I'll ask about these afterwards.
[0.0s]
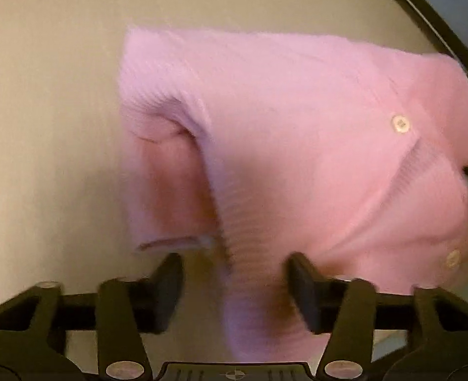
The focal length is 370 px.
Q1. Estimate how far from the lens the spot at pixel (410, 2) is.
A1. roughly 44.2 cm

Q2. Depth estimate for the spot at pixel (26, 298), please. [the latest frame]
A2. roughly 8.2 cm

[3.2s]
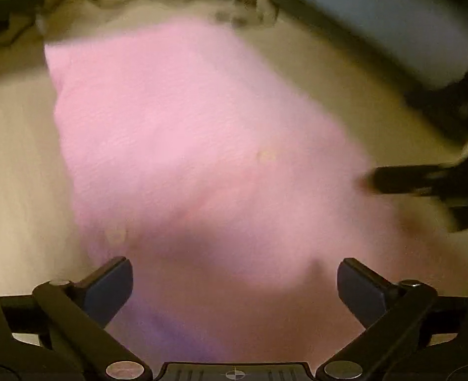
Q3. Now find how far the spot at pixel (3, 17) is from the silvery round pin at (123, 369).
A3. roughly 24.1 cm

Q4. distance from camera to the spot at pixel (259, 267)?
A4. roughly 20.2 cm

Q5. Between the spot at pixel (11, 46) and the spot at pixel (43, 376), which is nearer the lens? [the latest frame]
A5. the spot at pixel (43, 376)

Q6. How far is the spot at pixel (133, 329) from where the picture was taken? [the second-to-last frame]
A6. roughly 7.5 cm

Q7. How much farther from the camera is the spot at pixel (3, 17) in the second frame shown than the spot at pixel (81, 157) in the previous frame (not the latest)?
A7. 3.0 cm

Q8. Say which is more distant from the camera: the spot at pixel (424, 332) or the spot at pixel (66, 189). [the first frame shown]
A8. the spot at pixel (66, 189)

